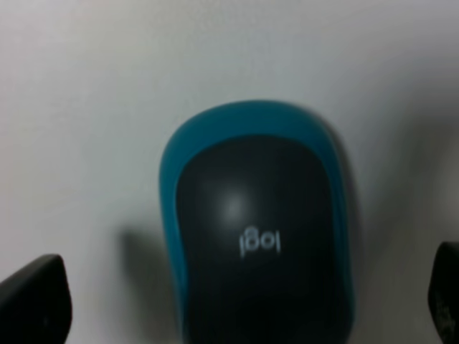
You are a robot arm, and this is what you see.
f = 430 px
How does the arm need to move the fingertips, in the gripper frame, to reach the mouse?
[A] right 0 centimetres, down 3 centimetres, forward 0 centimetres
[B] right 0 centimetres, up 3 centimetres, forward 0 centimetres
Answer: [B]
